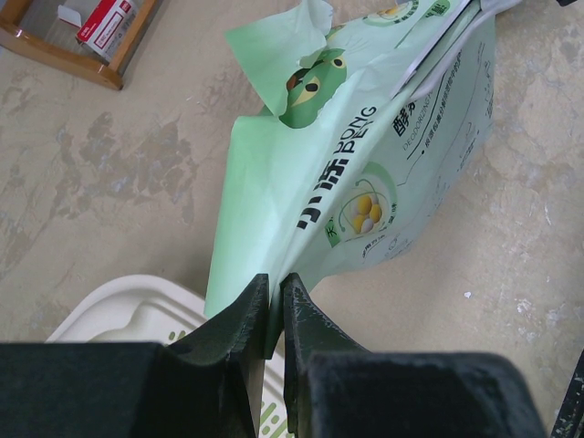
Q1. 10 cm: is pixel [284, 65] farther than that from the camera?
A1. yep

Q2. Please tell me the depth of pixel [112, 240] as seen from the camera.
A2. about 37.2 cm

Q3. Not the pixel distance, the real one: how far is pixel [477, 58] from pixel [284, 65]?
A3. about 12.9 cm

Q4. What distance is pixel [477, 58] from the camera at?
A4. about 22.2 cm

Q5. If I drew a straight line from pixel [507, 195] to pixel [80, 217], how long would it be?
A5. about 43.2 cm

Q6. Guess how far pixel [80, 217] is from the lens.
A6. about 38.3 cm

